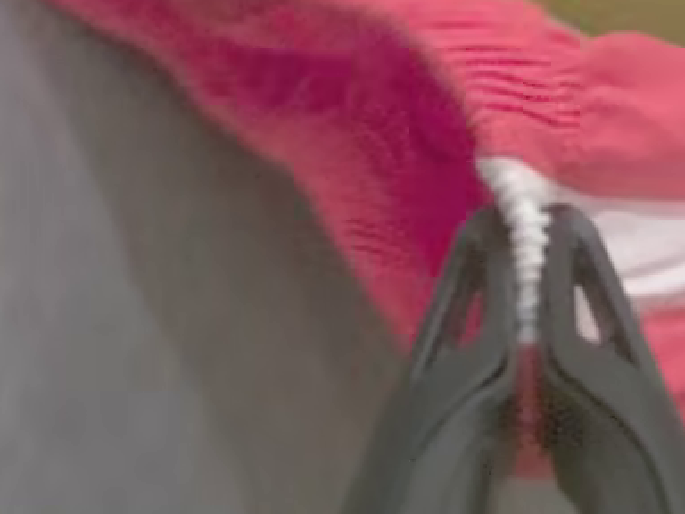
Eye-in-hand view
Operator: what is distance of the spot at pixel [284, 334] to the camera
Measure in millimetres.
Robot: Roughly 201 millimetres from the viewpoint.
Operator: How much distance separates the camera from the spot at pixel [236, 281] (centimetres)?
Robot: That's 19.9 centimetres.
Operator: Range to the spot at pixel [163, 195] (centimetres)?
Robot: The camera is 19.9 centimetres from the spot at pixel [163, 195].
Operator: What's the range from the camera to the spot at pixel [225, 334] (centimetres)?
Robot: Close to 19.0 centimetres.
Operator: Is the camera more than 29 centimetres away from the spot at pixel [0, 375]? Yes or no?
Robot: no
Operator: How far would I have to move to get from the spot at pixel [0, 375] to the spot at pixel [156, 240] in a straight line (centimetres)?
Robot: It comes to 4.5 centimetres.
